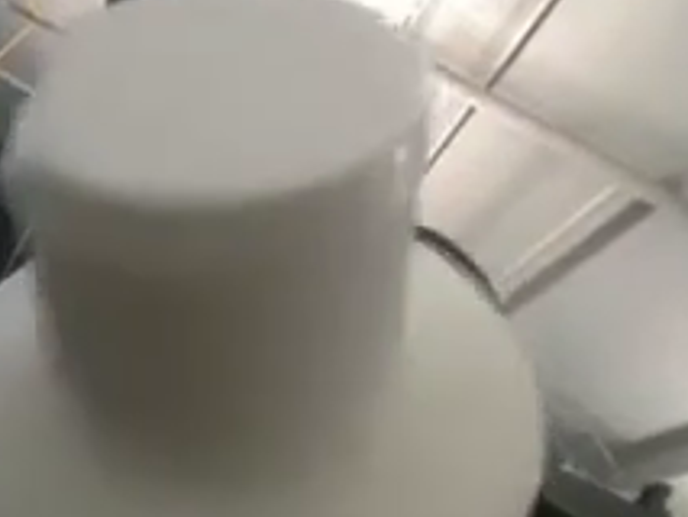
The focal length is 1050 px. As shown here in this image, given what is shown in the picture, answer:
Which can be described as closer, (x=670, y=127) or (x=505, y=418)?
(x=505, y=418)

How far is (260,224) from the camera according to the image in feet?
0.212

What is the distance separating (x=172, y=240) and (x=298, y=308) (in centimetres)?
1.0

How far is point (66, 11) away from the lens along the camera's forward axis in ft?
11.593

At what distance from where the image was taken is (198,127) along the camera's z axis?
0.226 feet

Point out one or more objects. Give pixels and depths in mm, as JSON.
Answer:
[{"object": "bottle", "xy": [218, 453], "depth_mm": 75}]

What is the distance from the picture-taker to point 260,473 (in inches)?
3.03

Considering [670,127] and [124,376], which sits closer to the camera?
[124,376]

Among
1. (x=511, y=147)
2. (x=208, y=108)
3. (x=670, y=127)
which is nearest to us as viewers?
(x=208, y=108)

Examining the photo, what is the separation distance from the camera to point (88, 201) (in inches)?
2.52

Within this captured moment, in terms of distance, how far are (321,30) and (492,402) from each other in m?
0.033

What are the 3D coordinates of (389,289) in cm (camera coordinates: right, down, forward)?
(0.3, 0.2, 7.5)

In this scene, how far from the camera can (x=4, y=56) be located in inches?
156.50

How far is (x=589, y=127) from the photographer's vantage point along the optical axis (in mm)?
3050

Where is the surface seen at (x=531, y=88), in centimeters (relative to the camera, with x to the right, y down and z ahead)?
(49.2, -46.0, 302.0)

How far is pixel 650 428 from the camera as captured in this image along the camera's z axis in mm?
4268

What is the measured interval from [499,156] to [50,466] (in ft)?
10.828
